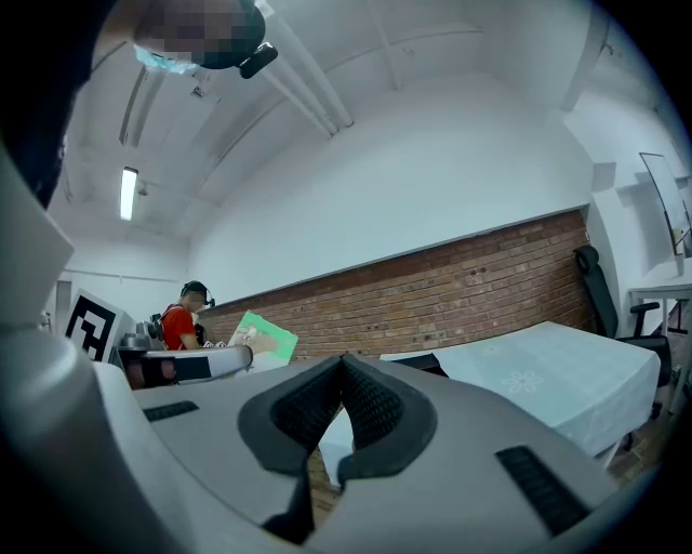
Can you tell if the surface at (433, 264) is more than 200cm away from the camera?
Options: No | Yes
No

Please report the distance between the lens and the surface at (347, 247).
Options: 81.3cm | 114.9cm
114.9cm

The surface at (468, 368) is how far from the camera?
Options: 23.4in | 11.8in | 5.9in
23.4in

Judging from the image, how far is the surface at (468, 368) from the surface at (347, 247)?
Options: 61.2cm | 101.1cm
101.1cm

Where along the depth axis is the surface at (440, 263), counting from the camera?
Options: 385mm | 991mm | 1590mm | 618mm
991mm

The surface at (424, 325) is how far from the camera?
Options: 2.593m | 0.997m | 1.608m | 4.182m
0.997m

